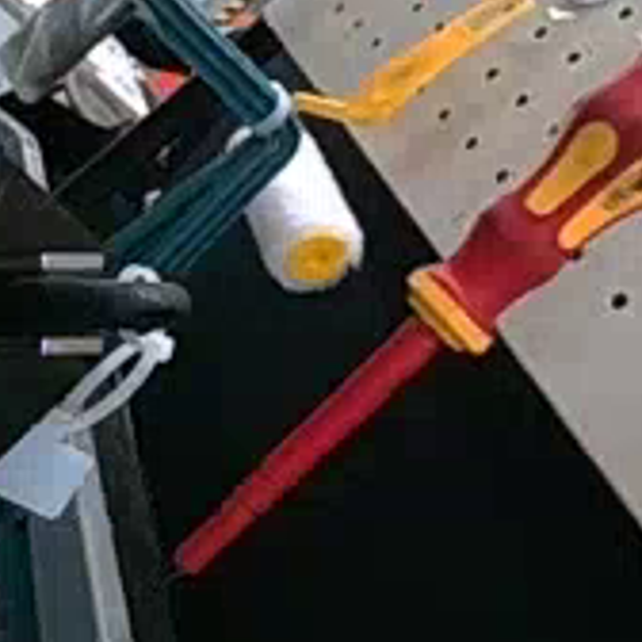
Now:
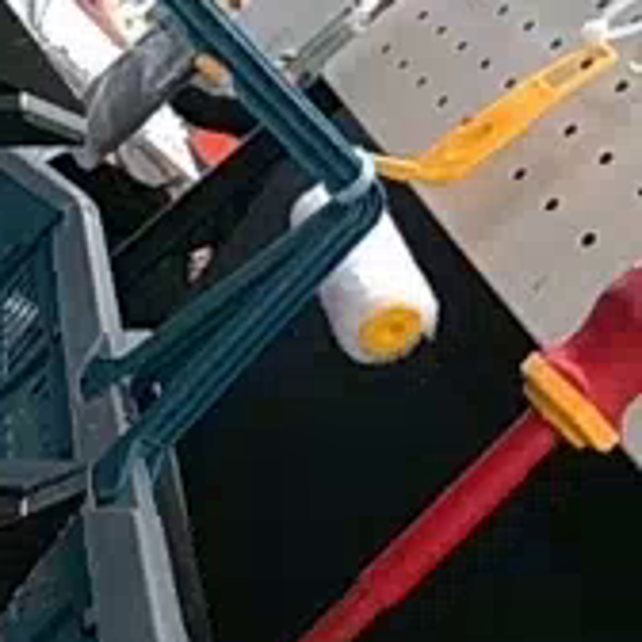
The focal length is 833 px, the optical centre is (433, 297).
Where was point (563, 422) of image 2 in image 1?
[441, 326]
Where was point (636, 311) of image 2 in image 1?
[503, 229]
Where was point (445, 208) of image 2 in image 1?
[374, 146]
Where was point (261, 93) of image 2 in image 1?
[182, 31]
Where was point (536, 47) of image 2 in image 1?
out of view
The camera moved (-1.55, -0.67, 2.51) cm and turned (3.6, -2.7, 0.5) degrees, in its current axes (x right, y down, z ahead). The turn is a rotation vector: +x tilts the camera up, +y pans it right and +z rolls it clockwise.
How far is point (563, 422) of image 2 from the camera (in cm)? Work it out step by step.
In image 1: (441, 326)
Lens distortion: small
Corrected for the turn = (441, 326) rotated by (-3.6, 2.7, -0.5) degrees = (481, 378)
Parallax in x = 481 - 563 = -82 px
Pixels from centre = 481 - 433 = 48 px
Depth = (focal length × move right - pixels from centre × move ahead) / parallax = (833 × (-1.55) - 48 × 2.51) / (-82) = (-1291.15 - 120.48) / (-82) = -1411.63 / (-82) = 17.2 cm
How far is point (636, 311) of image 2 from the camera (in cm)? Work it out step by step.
In image 1: (503, 229)
Lens distortion: small
Corrected for the turn = (503, 229) rotated by (-3.6, 2.7, -0.5) degrees = (542, 281)
Parallax in x = 542 - 636 = -94 px
Pixels from centre = 542 - 433 = 109 px
Depth = (focal length × move right - pixels from centre × move ahead) / parallax = (833 × (-1.55) - 109 × 2.51) / (-94) = (-1291.15 - 273.59) / (-94) = -1564.74 / (-94) = 16.6 cm
